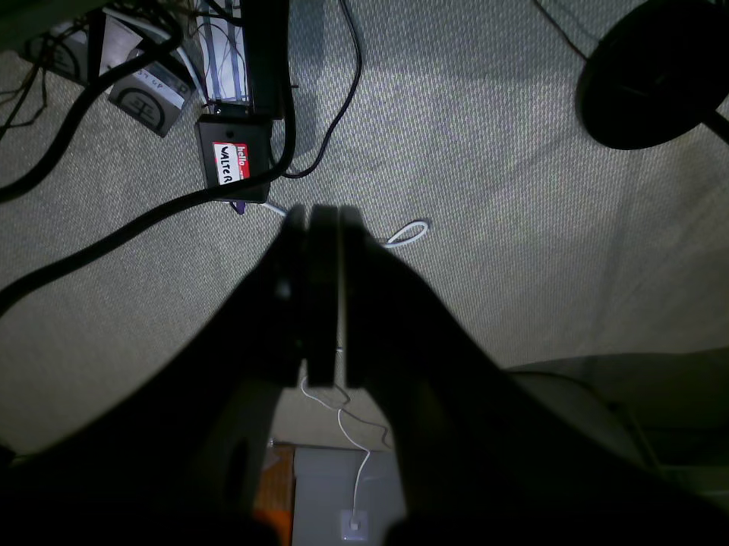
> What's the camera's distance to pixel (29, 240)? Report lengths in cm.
72.1
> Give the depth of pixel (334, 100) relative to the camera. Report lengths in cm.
58.0
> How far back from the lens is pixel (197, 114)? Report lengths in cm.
58.6
